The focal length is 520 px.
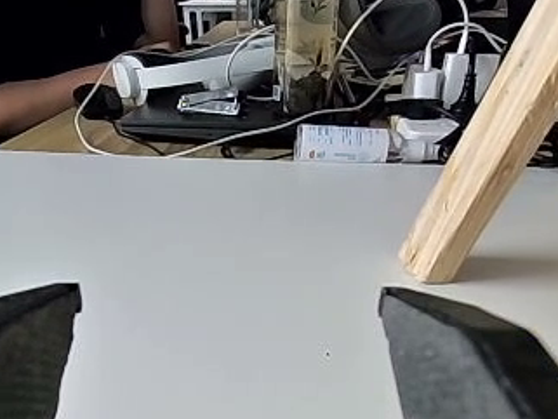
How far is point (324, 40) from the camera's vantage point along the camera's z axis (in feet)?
1.970

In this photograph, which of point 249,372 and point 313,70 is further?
point 313,70

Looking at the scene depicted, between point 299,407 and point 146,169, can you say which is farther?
point 146,169

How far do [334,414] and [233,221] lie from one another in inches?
8.03

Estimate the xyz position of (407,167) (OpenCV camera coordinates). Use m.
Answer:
(0.118, -0.037, 0.512)

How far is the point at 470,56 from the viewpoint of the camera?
61.7 centimetres

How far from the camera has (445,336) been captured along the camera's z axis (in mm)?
73

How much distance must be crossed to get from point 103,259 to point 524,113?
0.248m

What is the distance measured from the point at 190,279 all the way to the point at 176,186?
0.532 feet

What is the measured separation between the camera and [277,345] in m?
0.252

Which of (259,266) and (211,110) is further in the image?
(211,110)

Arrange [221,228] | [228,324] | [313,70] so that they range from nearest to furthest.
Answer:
[228,324], [221,228], [313,70]

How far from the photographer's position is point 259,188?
456mm

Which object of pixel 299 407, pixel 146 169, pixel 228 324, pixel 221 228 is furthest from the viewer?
pixel 146 169

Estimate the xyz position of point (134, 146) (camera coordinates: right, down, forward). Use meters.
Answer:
(-0.162, -0.069, 0.591)

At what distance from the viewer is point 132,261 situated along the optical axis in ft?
1.074

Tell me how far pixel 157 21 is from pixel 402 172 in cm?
94.4

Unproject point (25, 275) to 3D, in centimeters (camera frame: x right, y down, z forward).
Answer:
(-15.4, 3.9, 30.6)

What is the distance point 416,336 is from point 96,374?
0.605 ft

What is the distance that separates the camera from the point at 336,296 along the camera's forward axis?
0.297m

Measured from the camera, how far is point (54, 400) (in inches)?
3.23

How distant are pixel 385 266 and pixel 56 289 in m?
0.265

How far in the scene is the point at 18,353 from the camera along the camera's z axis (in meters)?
0.069
